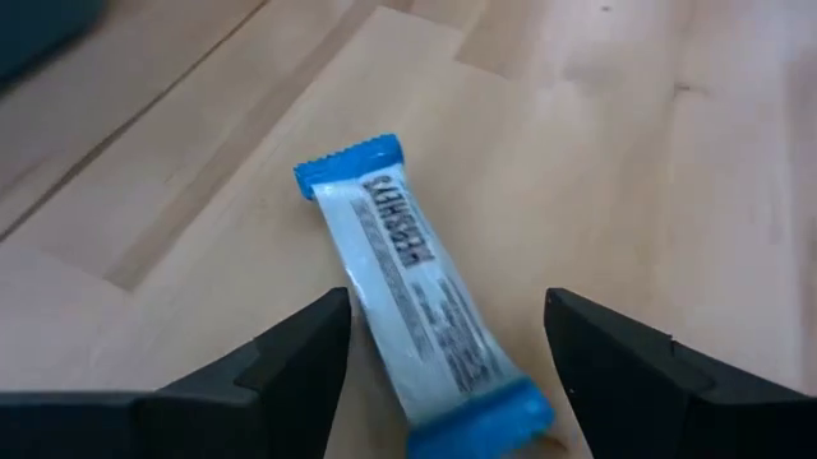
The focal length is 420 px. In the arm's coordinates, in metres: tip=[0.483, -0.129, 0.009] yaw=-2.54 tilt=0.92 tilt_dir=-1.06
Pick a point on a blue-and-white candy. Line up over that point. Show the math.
Blue-and-white candy: pixel (411, 293)
Where the gripper would land: (450, 305)
Gap right in the picture ≈ -0.011 m
Gap up in the picture ≈ 0.000 m
Picture right, in the arm's axes = (cos(yaw), sin(yaw)) = (cos(-2.54), sin(-2.54)) = (-0.824, -0.566)
Picture up, in the arm's axes = (-sin(yaw), cos(yaw)) = (0.566, -0.824)
Move = gap right · picture right + gap up · picture up = -0.011 · (-0.824, -0.566) + 0.000 · (0.566, -0.824) = (0.009, 0.006) m
New position = tip + move = (0.483, -0.129) + (0.009, 0.006) = (0.492, -0.123) m
Distance to move = √(0.009² + 0.006²) = 0.011 m
Lined up before the move (within 0.02 m)? 0.011 < 0.02, so yes
